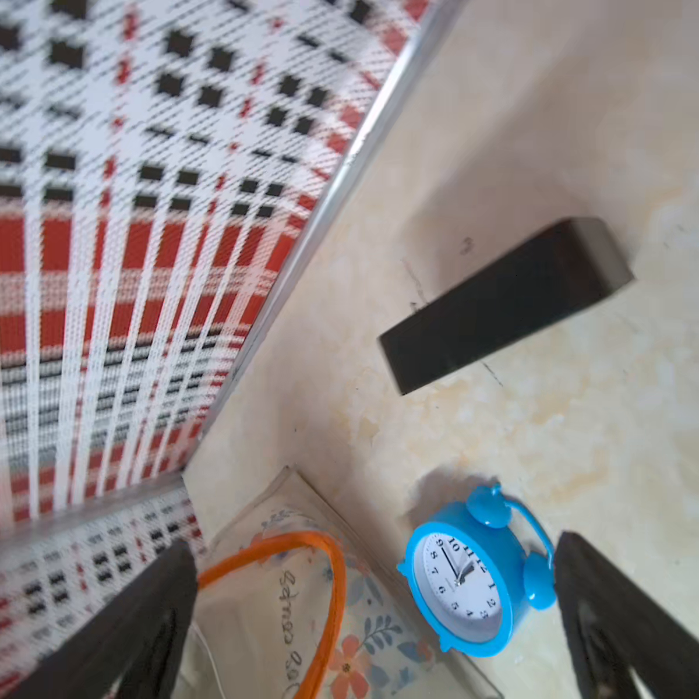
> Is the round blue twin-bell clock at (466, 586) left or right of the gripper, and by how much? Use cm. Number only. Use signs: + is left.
-8.2
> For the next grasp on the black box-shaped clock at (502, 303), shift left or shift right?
right
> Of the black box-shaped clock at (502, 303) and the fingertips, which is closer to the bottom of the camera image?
the fingertips
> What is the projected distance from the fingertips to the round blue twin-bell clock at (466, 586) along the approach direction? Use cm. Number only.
15.2
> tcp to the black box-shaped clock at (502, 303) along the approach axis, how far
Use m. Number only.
0.131
